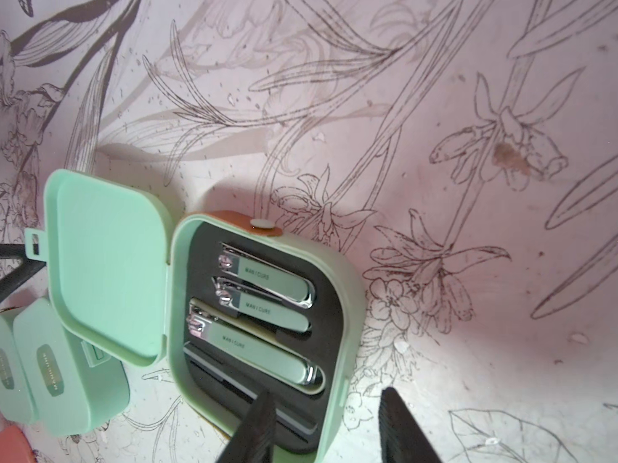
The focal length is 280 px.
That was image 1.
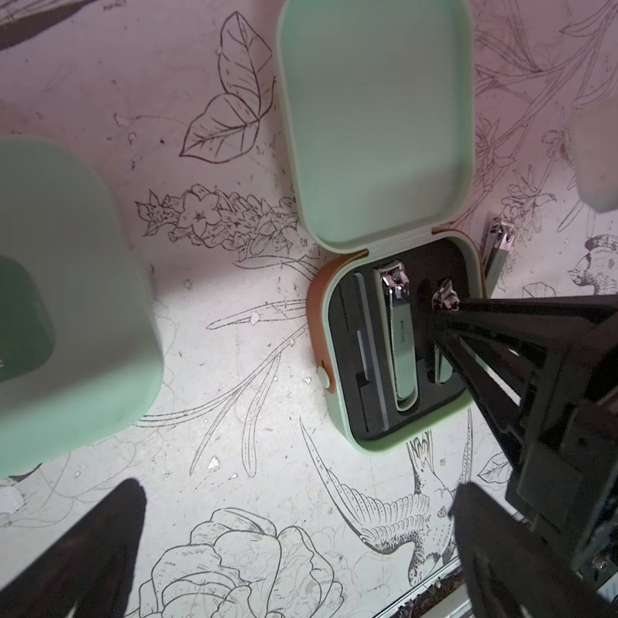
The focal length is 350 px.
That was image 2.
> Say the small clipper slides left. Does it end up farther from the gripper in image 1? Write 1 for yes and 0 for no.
1
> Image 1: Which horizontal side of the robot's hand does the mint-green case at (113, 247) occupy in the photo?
Left
